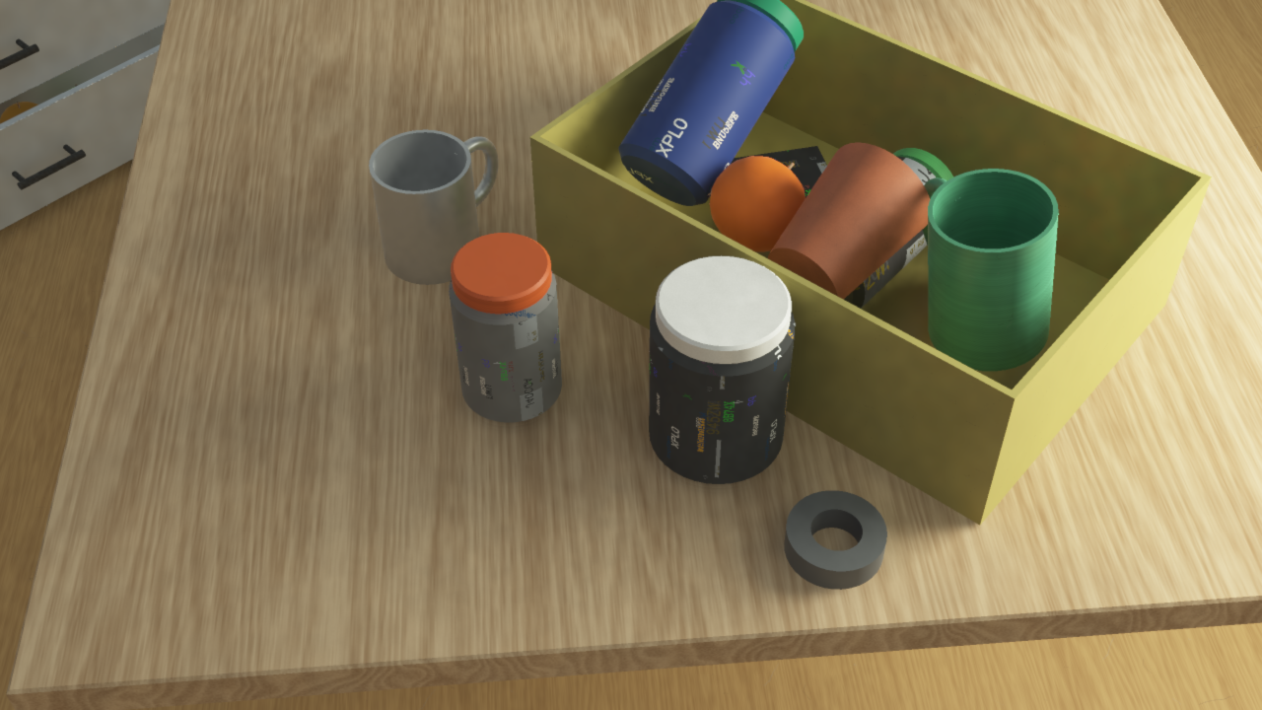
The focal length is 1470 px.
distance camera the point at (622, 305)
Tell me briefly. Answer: Depth: 105.9 centimeters.
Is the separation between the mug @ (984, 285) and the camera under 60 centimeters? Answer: Nope.
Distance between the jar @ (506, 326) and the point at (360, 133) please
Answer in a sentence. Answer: It's about 36.6 centimeters.
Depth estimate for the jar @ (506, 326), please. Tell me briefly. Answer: 92.1 centimeters, roughly.
